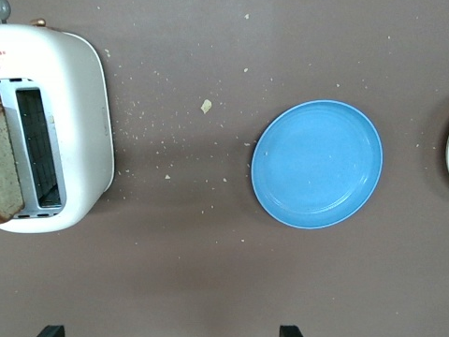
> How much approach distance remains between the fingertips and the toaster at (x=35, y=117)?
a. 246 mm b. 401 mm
a
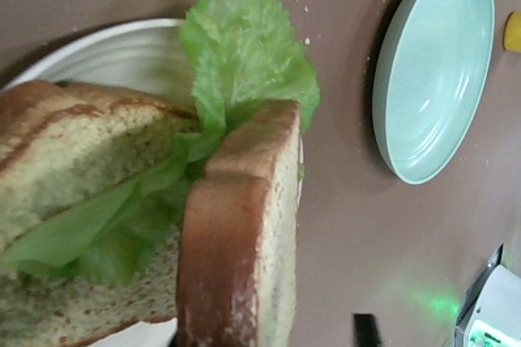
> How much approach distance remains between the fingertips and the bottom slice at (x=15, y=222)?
16 mm.
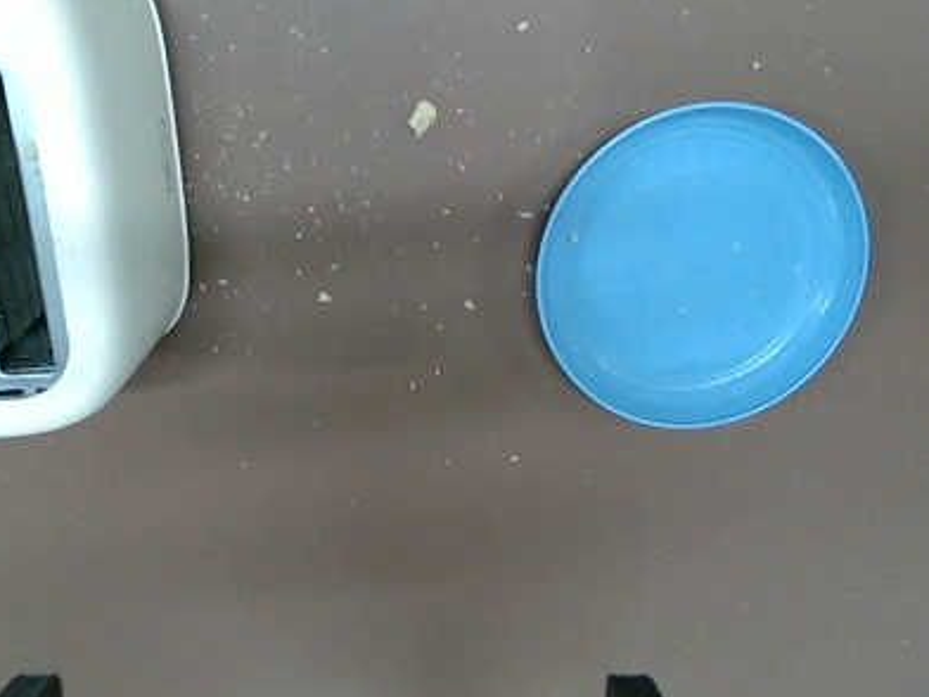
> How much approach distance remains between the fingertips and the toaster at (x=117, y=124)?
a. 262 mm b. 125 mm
a
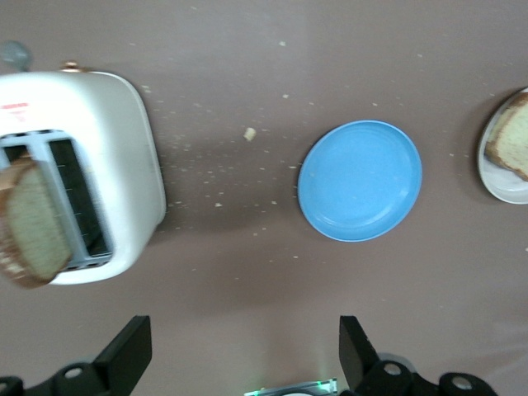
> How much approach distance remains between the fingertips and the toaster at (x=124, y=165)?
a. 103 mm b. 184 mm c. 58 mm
b
